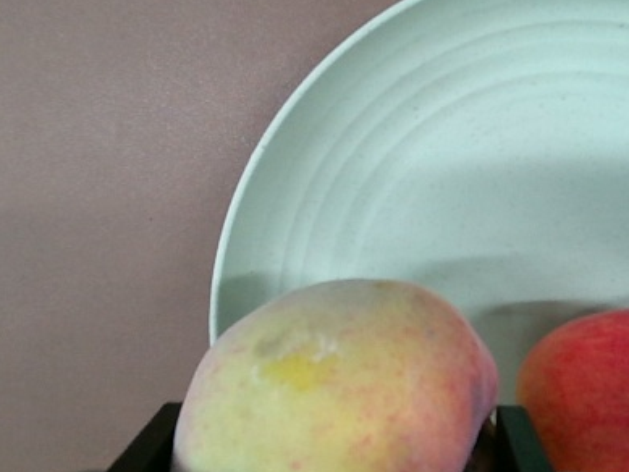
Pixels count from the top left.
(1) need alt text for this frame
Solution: A gripper's black fingers around a yellow-red fruit at the edge of a pale green plate, with a red fruit beside it.
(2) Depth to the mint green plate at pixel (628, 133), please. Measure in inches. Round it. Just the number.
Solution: 7
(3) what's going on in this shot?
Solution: A gripper is at a yellowish-pink fruit by the rim of a pale plate on a brownish surface, and part of a red fruit shows next to it.
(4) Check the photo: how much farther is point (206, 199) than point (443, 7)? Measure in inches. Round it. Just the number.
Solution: 2
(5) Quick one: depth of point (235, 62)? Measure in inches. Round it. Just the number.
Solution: 8
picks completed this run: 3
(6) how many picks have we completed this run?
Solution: 3 picks
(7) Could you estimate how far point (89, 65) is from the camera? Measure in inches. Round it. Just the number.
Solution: 9
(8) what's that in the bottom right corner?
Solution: a red, rounded fruit
